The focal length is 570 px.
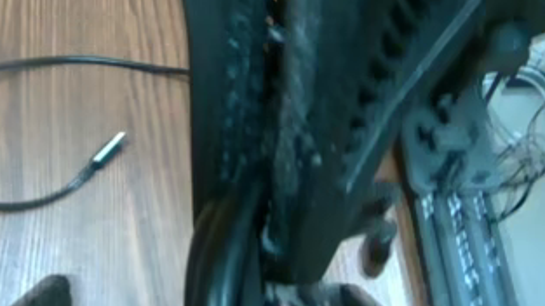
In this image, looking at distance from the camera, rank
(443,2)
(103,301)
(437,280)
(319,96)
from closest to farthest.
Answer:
(319,96) → (443,2) → (103,301) → (437,280)

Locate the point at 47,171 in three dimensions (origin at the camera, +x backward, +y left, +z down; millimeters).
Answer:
(-399, 163, 14)

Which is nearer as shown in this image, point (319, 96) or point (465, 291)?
point (319, 96)

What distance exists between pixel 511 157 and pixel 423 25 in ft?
4.893

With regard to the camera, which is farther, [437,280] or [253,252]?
[437,280]

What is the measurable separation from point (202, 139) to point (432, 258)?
358mm

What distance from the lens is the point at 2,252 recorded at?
37.5 cm

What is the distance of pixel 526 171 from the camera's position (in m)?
1.477

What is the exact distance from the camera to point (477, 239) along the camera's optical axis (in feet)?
1.396

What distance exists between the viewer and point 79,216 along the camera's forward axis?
39.3 centimetres

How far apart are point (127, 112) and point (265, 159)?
356 millimetres

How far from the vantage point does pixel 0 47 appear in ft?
1.379

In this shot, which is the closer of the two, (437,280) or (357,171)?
(357,171)

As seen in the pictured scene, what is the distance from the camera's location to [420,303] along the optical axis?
423 mm

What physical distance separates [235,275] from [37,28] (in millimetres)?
413

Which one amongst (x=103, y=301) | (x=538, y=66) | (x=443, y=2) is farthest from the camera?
(x=538, y=66)

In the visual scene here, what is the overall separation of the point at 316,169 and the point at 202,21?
27 mm

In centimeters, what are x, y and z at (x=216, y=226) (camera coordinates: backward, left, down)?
(-8.3, 0.8, 1.1)

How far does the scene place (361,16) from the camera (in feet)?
0.243

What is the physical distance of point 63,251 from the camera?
384 millimetres

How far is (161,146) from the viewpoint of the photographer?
421 mm

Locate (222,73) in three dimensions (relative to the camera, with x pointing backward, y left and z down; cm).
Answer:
(-8.3, 0.8, -1.2)

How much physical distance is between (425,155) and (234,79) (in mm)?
364
